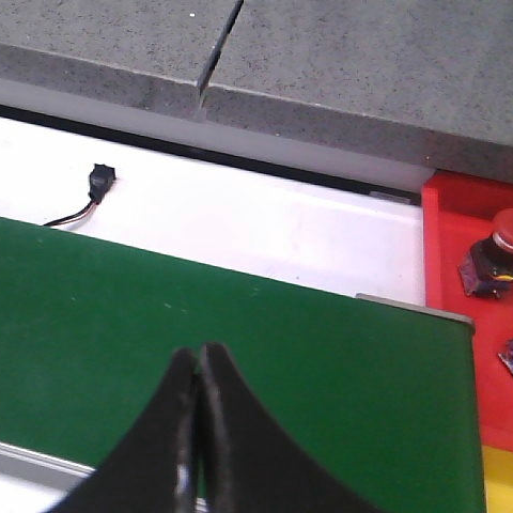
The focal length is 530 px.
- I need to know which of the yellow tray at (510, 477) and the red tray at (454, 229) is closer to the gripper fingertips.
= yellow tray
